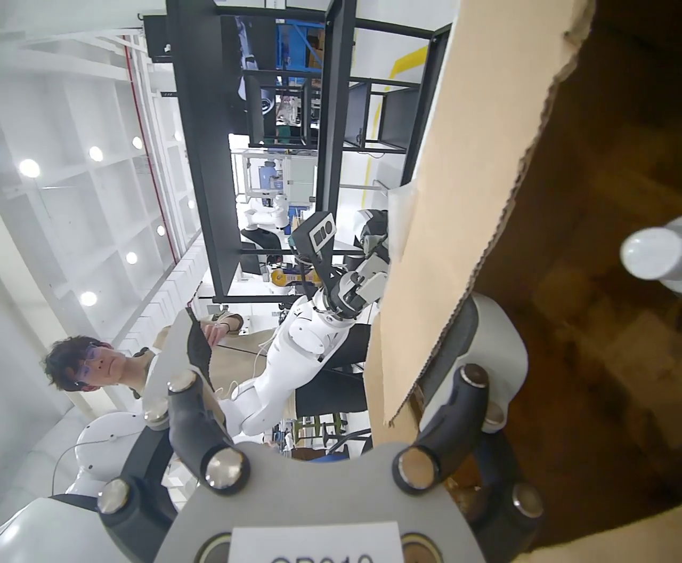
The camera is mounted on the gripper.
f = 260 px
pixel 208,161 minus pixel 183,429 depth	53.6 centimeters
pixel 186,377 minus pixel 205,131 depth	-50.9 centimeters
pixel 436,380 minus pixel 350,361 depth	-84.4 centimeters
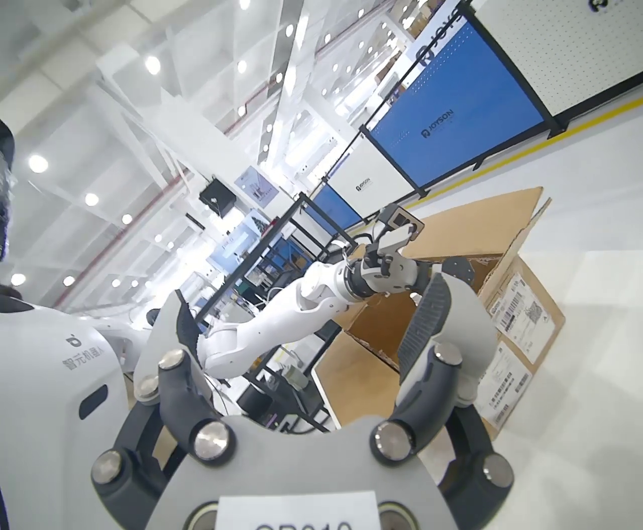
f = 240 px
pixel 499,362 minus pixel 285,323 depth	-12.7 centimeters
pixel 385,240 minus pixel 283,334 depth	-18.5 centimeters
